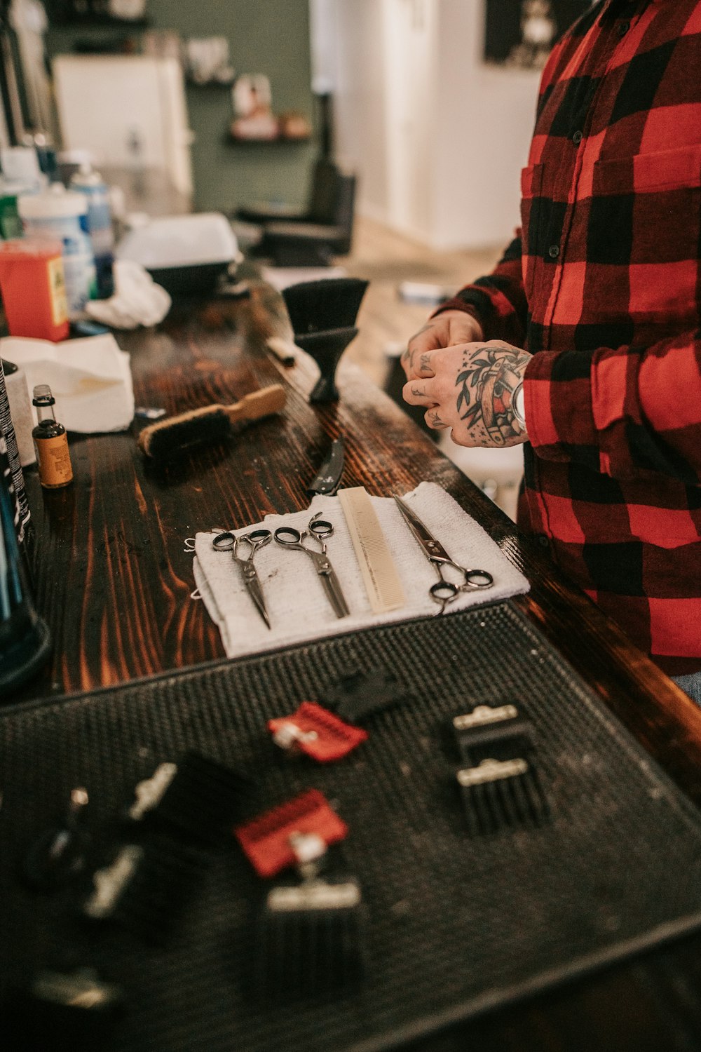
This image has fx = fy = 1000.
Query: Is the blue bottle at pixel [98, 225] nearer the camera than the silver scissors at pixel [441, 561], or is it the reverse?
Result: Comparing the blue bottle at pixel [98, 225] with the silver scissors at pixel [441, 561], the nearer to the camera is the silver scissors.
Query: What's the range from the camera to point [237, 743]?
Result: Point [237, 743] has a depth from the camera of 0.635 m.
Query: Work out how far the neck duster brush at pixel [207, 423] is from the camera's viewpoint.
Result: In this image, the depth of the neck duster brush at pixel [207, 423] is roughly 0.998 m.
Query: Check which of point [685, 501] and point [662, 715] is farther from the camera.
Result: In this photo, of point [685, 501] and point [662, 715], the more distant one is point [685, 501].
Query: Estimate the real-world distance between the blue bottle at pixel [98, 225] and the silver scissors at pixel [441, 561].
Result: The vector from the blue bottle at pixel [98, 225] to the silver scissors at pixel [441, 561] has a length of 0.981 m.
